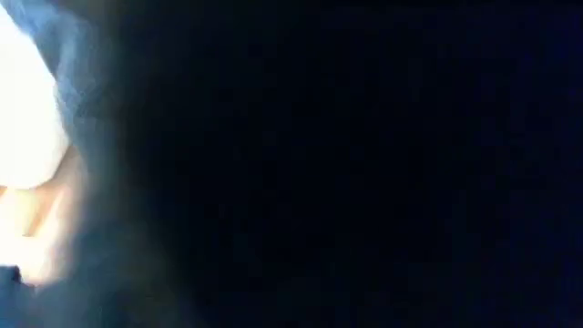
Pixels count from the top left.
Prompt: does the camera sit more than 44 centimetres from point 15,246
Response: nope

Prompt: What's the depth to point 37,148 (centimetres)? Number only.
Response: 26.5

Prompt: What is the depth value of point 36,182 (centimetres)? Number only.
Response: 29.2

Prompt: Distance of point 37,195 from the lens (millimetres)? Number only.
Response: 300

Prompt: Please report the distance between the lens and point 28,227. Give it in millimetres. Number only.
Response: 284

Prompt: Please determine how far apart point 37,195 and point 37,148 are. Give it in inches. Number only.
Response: 2.6

